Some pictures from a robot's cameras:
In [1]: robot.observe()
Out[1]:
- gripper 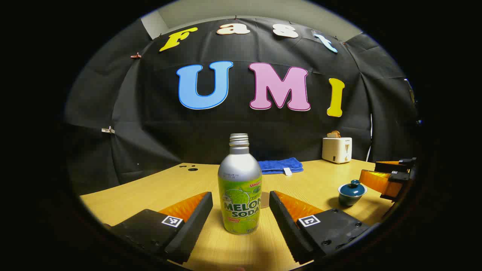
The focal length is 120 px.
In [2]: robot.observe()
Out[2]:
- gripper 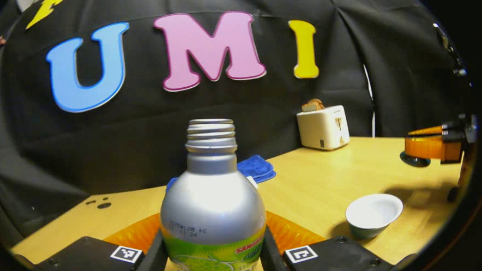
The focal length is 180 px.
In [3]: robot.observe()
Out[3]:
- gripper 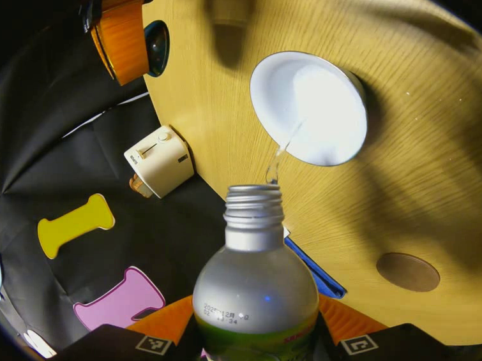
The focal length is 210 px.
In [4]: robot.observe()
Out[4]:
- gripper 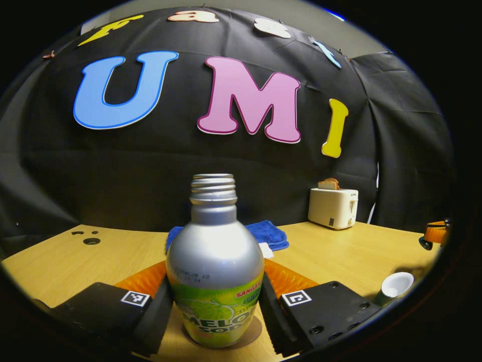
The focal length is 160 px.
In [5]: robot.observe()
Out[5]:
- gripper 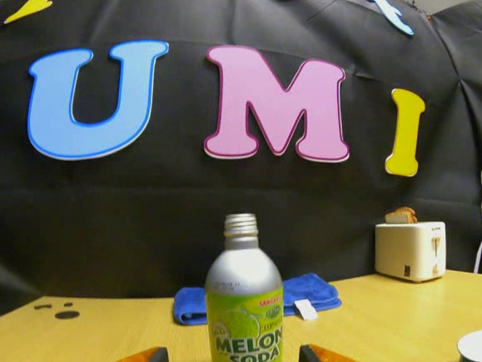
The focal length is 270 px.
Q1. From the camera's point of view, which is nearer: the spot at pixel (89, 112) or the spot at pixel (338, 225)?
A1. spot at pixel (89, 112)

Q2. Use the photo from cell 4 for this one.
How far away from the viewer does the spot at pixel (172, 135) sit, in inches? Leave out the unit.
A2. 15.0

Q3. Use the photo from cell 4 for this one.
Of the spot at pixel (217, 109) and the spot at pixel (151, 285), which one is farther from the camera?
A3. spot at pixel (217, 109)

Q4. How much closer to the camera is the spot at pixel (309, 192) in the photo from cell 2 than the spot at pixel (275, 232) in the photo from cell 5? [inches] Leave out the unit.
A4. 9.5

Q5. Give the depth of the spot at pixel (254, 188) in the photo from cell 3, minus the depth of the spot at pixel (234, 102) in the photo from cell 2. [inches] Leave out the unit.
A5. -18.1

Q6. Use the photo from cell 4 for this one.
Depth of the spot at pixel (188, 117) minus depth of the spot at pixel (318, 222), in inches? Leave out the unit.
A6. -8.0

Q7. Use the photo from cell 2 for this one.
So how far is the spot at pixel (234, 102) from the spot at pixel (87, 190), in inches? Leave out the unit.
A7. 24.9

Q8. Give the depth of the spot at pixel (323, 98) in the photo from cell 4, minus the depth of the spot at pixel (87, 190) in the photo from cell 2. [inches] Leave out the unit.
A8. 6.4

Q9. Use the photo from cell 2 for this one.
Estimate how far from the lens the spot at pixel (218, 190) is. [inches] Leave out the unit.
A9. 3.2

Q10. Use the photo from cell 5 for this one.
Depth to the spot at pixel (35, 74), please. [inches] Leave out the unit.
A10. 17.8

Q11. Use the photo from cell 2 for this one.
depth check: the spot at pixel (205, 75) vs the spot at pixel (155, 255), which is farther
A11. spot at pixel (205, 75)

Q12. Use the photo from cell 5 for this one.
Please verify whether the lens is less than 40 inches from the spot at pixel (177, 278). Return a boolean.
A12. True

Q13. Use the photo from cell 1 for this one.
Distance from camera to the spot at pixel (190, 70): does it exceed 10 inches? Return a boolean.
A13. True

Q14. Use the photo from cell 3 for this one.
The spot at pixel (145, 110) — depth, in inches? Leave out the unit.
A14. 25.3

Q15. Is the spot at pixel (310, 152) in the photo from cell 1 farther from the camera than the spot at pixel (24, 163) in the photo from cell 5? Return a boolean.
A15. True

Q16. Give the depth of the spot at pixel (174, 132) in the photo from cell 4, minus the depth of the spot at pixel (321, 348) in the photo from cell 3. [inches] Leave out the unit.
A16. 12.9

